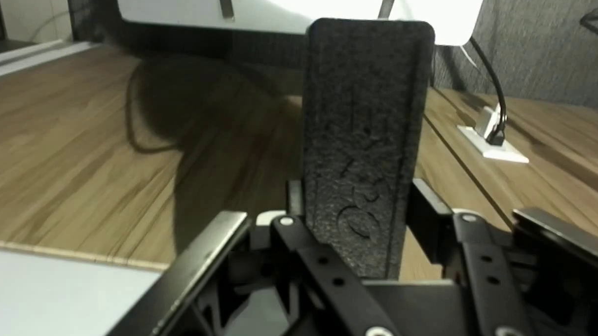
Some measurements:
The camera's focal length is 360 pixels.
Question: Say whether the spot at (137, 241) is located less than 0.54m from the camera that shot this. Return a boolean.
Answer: True

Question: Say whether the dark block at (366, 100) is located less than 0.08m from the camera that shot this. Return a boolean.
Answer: False

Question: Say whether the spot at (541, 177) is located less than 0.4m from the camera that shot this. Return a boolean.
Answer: False

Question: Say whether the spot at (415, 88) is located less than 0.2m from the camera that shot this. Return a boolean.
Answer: True

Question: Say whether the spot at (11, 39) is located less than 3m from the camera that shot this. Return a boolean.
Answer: True

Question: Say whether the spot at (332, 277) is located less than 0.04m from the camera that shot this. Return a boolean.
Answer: False

